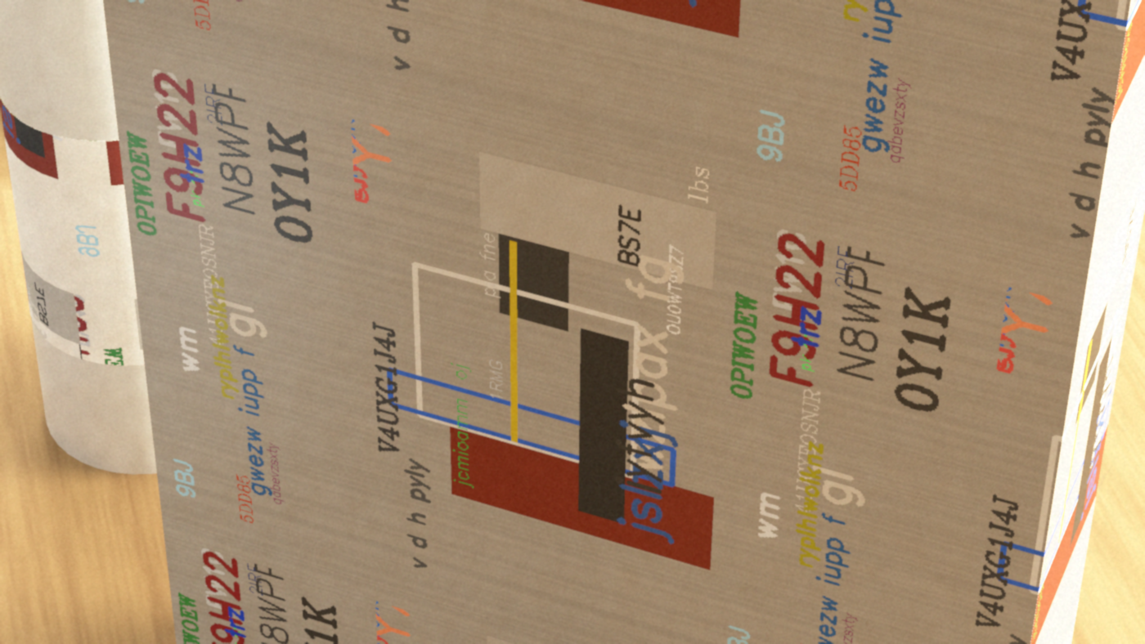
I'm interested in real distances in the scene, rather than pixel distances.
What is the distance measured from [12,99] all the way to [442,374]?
0.185m

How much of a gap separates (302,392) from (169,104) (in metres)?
0.075

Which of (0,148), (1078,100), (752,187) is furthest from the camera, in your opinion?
(0,148)

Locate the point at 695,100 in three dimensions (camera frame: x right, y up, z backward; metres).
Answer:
(0.023, 0.042, -0.537)

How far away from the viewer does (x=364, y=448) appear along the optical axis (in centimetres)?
63.1

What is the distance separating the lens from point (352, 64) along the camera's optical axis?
0.566 meters

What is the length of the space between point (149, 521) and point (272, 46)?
25.0 cm

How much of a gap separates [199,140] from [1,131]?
1.156 feet

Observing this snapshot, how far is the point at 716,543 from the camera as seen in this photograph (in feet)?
1.987

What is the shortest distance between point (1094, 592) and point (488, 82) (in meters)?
0.292

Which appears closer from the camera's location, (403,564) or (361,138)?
(361,138)

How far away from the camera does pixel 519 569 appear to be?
635mm

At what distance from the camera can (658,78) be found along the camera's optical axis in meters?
0.538

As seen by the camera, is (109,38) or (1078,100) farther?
(109,38)

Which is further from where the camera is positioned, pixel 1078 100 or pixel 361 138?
pixel 361 138

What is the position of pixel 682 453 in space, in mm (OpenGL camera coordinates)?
(23, -27, -594)

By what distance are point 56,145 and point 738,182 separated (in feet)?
0.821

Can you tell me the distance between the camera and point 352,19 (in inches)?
21.99

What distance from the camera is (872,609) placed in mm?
599

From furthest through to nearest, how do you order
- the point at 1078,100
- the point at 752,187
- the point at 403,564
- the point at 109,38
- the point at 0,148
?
the point at 0,148 > the point at 403,564 > the point at 109,38 > the point at 752,187 > the point at 1078,100

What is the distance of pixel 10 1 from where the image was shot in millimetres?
720

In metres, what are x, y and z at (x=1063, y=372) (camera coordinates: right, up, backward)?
(0.093, -0.009, -0.541)

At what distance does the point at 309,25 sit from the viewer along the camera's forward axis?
0.564 metres
